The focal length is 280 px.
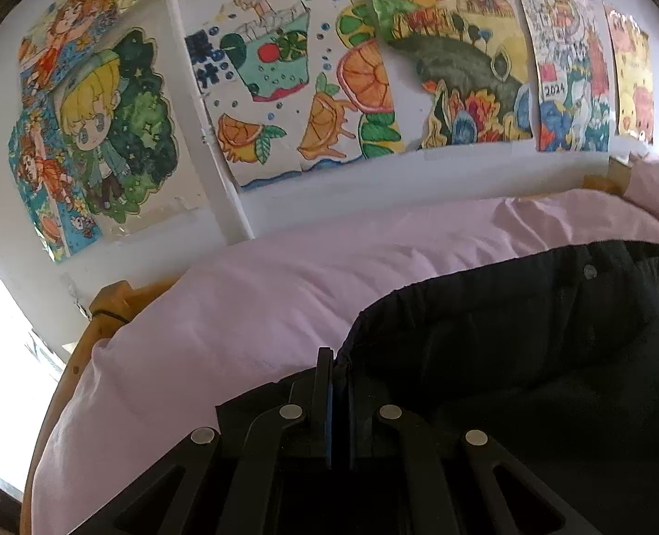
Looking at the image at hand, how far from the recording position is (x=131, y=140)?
1.075ft

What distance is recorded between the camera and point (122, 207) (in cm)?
38.7

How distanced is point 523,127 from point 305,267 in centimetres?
44.8

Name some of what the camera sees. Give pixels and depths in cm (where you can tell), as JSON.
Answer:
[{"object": "black garment", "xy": [540, 339]}, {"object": "pink bed", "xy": [251, 303], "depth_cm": 29.4}]

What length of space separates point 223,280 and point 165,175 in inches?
8.32

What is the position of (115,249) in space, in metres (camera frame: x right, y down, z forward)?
(-0.415, -0.039, 0.430)

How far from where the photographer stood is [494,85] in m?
0.326

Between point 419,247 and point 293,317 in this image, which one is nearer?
point 293,317

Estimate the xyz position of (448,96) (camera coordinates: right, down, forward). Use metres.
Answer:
(0.179, -0.266, 0.346)

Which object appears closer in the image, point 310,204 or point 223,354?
point 223,354

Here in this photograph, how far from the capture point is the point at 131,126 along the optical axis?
1.031ft

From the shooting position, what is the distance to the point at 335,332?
26.6cm

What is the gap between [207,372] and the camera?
0.241 meters

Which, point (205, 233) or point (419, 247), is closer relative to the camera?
point (419, 247)

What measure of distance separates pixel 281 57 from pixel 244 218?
0.257 metres

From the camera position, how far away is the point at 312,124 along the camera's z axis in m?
0.359

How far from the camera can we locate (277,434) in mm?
63

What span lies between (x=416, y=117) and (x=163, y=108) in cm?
37.7
